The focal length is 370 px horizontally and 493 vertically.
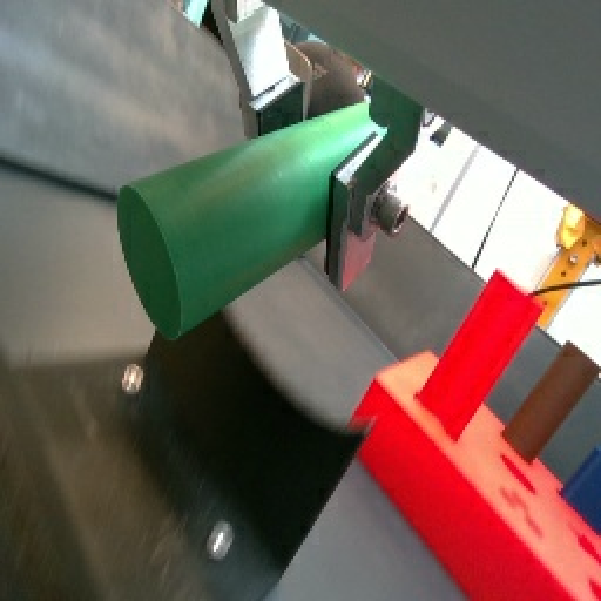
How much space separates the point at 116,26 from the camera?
365mm

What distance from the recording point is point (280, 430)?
0.548 feet

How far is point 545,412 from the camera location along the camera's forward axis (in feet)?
1.202

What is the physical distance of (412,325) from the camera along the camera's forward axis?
21.96 inches

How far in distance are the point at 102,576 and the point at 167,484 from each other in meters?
0.041

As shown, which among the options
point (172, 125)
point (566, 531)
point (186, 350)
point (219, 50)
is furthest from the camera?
point (219, 50)

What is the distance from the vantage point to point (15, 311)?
186 mm

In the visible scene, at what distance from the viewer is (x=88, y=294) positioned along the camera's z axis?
229 millimetres

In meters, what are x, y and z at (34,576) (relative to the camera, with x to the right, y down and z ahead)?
(-0.080, 0.064, 0.112)

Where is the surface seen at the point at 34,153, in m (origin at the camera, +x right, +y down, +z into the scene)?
(-0.202, -0.086, 0.282)

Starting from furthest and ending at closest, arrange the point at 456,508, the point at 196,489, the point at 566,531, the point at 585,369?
1. the point at 585,369
2. the point at 566,531
3. the point at 456,508
4. the point at 196,489

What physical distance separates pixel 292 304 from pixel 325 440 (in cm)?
29.7

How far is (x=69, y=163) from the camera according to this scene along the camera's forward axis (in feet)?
1.001

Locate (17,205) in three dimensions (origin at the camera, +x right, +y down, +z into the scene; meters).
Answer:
(-0.189, -0.049, 0.249)

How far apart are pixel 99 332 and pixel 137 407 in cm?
5.5

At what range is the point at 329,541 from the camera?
208 millimetres

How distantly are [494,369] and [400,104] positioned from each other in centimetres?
22.3

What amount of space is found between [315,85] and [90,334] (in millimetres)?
1651

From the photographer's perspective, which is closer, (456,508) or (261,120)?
(261,120)

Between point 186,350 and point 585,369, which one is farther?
point 585,369

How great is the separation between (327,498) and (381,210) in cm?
9.7

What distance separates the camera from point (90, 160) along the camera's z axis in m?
0.322

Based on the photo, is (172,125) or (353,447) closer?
(353,447)
